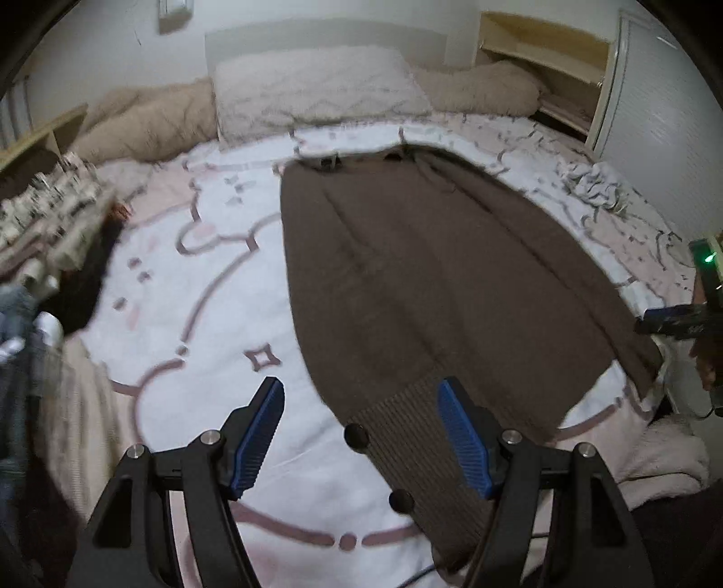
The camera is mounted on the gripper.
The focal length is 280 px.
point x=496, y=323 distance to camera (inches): 9.6
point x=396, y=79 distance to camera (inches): 26.0
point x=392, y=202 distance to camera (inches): 14.7
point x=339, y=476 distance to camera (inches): 6.6
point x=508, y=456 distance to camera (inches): 2.5
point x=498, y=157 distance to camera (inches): 21.3
